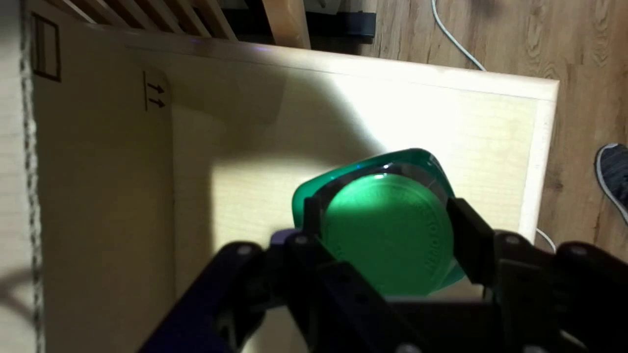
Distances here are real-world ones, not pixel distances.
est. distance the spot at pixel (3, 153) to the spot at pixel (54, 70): 12.4 cm
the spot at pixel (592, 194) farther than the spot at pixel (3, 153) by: 103.0 cm
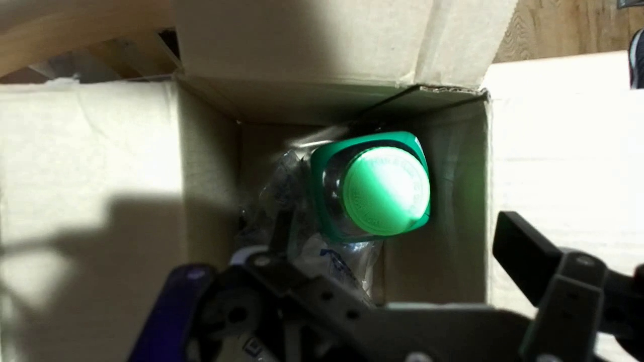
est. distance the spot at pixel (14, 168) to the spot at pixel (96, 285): 7.0 cm
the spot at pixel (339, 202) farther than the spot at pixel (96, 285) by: 6.9 cm
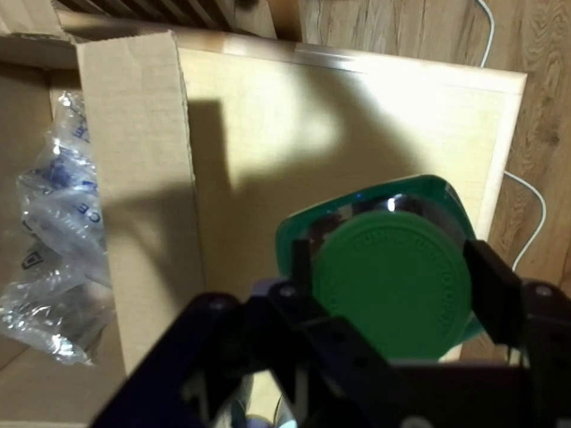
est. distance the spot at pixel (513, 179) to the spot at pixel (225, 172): 110.2 cm
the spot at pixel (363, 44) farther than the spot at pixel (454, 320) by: 110.6 cm
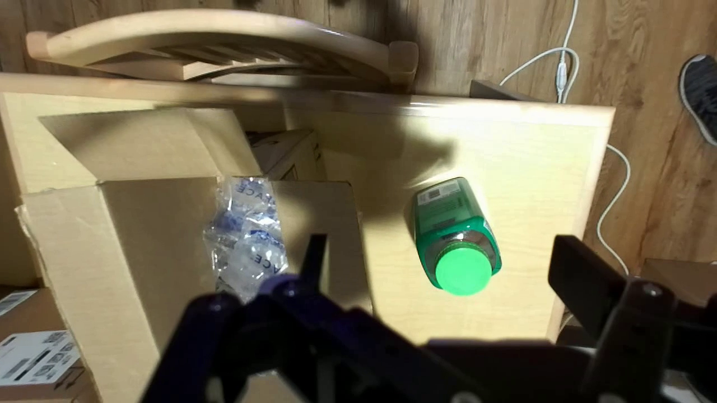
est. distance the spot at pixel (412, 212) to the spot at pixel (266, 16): 33.3 cm
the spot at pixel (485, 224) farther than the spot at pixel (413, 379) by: 38.5 cm
